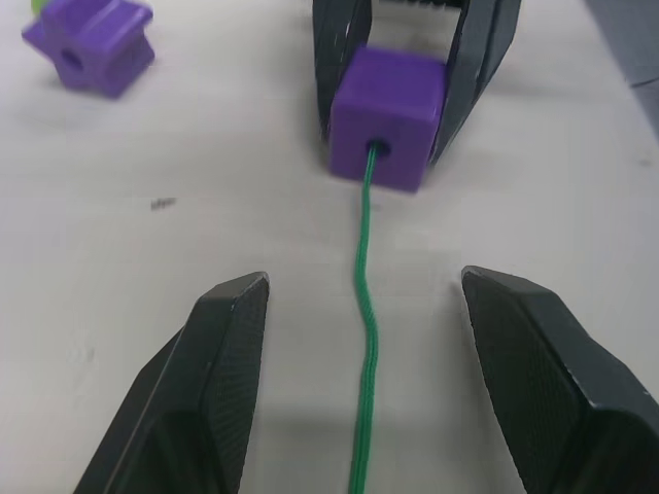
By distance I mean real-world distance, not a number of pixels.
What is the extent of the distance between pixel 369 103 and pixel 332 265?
4.3 centimetres

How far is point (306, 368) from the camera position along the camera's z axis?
0.093 metres

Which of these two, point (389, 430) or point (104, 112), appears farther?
point (104, 112)

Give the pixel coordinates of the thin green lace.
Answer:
(366, 310)

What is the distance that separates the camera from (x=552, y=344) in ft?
0.202

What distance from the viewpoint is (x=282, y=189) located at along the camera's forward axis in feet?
0.404

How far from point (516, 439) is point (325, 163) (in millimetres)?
91

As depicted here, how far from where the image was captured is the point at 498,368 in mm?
75

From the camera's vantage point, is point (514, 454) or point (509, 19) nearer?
point (514, 454)

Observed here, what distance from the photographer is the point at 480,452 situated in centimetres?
8.4

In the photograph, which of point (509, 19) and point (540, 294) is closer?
point (540, 294)

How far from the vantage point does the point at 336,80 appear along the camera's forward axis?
11.6cm

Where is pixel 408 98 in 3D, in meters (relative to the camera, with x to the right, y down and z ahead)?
(0.021, -0.038, 0.106)

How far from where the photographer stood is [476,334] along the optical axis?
0.086 meters

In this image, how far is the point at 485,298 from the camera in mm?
81

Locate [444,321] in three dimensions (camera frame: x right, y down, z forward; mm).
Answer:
(29, 19, 100)
